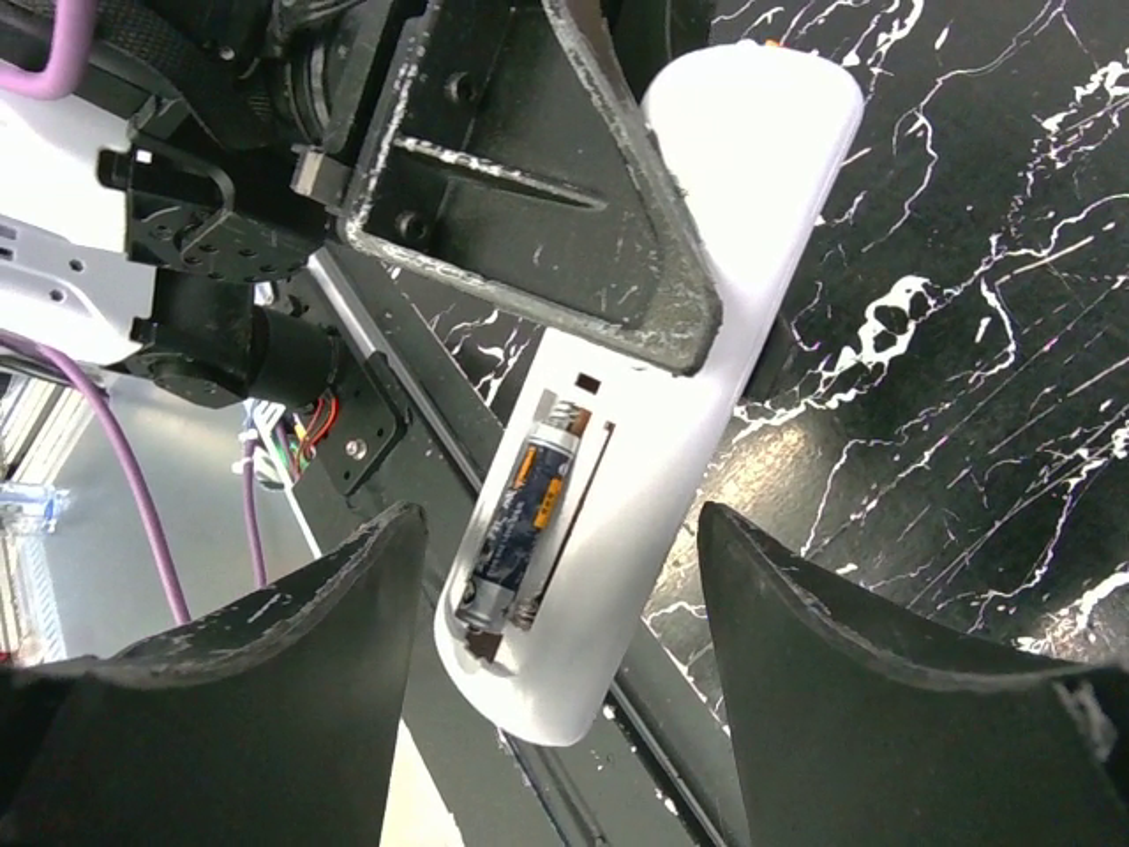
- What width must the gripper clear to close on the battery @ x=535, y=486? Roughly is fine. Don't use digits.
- Eleven millimetres
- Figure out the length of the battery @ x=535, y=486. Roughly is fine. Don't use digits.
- Fifty millimetres
